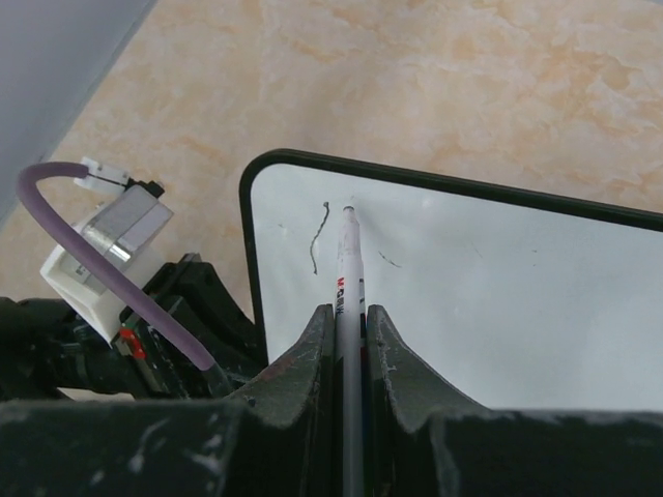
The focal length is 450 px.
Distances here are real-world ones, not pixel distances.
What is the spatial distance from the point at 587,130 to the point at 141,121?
0.438 meters

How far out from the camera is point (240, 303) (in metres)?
0.419

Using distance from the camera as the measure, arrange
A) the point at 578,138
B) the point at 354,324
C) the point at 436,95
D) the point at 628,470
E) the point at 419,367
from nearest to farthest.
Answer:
the point at 628,470 < the point at 419,367 < the point at 354,324 < the point at 578,138 < the point at 436,95

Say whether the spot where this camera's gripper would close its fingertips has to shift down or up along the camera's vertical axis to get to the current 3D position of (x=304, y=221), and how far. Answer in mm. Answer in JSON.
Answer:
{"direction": "up", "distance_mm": 34}

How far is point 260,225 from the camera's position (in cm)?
22.3

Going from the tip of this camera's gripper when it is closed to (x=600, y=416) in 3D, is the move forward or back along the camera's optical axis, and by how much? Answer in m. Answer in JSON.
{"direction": "back", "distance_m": 0.117}

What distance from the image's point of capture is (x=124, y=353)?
0.238 m

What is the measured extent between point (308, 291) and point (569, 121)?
30.0cm

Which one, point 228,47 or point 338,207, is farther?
point 228,47

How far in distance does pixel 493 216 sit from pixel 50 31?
0.528 m

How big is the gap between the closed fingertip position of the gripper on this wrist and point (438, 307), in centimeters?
7.1

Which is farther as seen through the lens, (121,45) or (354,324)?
(121,45)

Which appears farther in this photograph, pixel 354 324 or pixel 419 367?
pixel 354 324

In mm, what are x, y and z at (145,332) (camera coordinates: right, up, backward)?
(-94, -43, -235)

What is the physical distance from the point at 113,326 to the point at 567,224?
0.712ft

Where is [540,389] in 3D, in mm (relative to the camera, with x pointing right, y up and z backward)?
(98, -66, -202)

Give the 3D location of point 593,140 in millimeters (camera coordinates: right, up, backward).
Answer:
(230, 95, -374)

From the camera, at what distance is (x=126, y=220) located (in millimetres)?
215

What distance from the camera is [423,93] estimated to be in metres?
0.418

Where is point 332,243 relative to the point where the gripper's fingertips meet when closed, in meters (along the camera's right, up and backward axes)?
(-0.007, 0.024, -0.064)

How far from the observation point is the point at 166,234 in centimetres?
45.1

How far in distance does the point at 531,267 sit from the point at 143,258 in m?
0.200

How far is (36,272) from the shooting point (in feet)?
1.562

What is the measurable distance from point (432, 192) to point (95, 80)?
0.474 m

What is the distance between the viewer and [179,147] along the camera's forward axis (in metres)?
0.466

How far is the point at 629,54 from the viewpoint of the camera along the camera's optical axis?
381mm

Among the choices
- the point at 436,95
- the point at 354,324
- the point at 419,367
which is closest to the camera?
the point at 419,367
